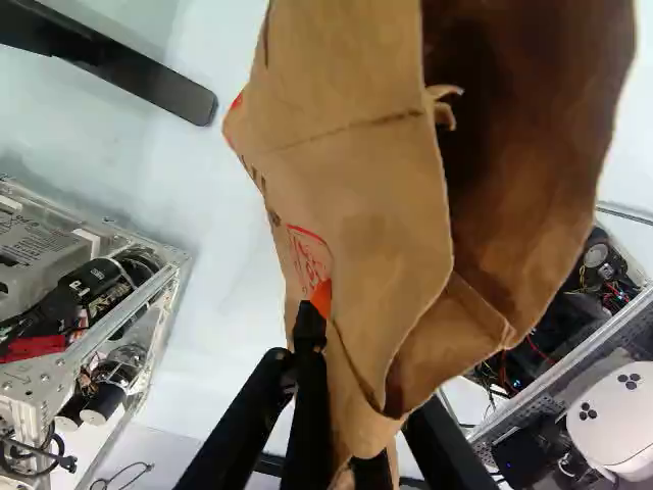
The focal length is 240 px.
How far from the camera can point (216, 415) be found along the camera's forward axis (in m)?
0.864

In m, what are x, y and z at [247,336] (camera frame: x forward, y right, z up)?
(0.721, -0.261, -0.243)

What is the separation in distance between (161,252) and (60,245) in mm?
155

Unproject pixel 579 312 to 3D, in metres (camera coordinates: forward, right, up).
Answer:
(0.500, 0.509, -0.123)

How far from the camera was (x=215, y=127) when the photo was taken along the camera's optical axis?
0.497 m

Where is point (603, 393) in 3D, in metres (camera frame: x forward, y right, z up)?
(0.329, 0.377, -0.197)

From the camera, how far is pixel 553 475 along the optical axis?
0.403m

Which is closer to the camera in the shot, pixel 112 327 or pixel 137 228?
pixel 112 327

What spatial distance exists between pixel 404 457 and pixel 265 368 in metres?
1.272

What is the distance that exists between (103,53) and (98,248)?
349 millimetres

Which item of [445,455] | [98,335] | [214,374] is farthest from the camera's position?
[214,374]

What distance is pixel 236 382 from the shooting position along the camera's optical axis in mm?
796

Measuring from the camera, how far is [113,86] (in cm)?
44.8

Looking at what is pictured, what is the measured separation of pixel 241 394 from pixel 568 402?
1.720 ft

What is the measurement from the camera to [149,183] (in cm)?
52.7

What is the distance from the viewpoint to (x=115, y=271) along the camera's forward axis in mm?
446

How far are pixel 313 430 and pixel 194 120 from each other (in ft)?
1.844

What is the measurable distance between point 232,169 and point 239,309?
37.2 centimetres

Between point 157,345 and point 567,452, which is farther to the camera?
point 157,345

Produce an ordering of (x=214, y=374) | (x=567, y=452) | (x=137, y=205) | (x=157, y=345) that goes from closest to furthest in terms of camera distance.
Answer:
(x=567, y=452), (x=137, y=205), (x=157, y=345), (x=214, y=374)

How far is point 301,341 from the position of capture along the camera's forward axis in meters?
0.123

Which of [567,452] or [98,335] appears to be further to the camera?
[567,452]

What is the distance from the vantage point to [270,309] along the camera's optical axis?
2.251ft
